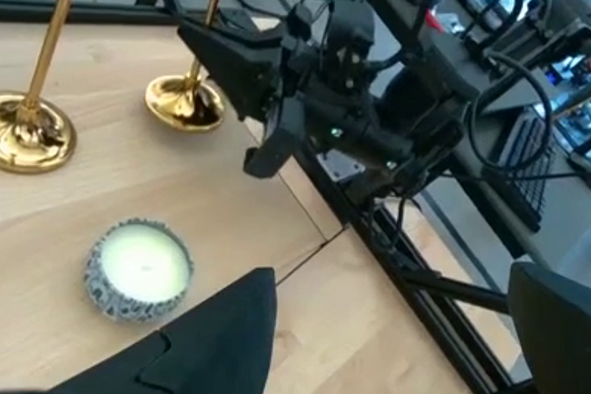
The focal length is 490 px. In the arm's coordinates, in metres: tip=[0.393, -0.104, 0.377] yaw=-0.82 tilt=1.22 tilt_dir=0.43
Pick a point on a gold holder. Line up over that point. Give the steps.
Gold holder: at (15, 129)
Spot straight below the gripper: below the image
Offset right in the image ≈ -0.100 m
Offset up in the image ≈ 0.184 m
Image right, in the arm's axes = (cos(yaw), sin(yaw)) = (cos(-0.82), sin(-0.82)) = (0.682, -0.731)
Image up, in the arm's axes = (-sin(yaw), cos(yaw)) = (0.731, 0.682)
Move = offset right × image right + offset up × image up = -0.100 × (0.682, -0.731) + 0.184 × (0.731, 0.682) = (0.066, 0.199) m
Target = tip + move = (0.393, -0.104) + (0.066, 0.199) = (0.459, 0.095) m
Distance to move = √(0.066² + 0.199²) = 0.210 m
Lined up to begin with (within 0.02 m)? 0.210 ≥ 0.02, so no
